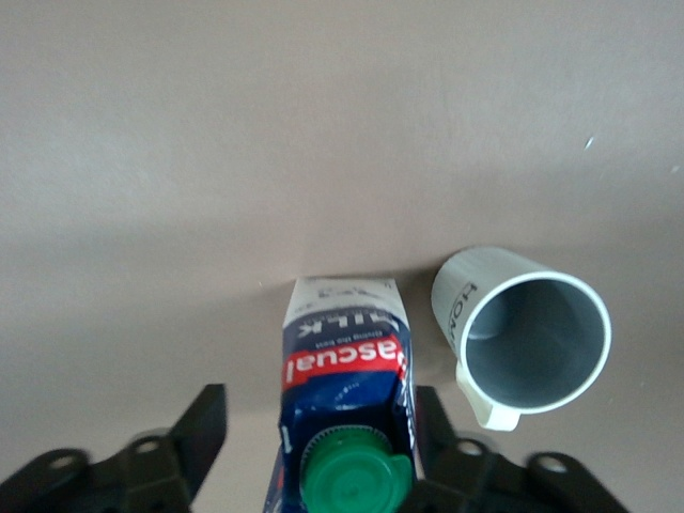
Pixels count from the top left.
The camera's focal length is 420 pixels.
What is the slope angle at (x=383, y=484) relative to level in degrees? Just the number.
8
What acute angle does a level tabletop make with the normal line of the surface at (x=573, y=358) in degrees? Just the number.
3
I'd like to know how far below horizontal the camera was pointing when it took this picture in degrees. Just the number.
79
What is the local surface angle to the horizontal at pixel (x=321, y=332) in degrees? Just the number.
89
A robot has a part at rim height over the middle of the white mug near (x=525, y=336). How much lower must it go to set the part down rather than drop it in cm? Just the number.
9.4
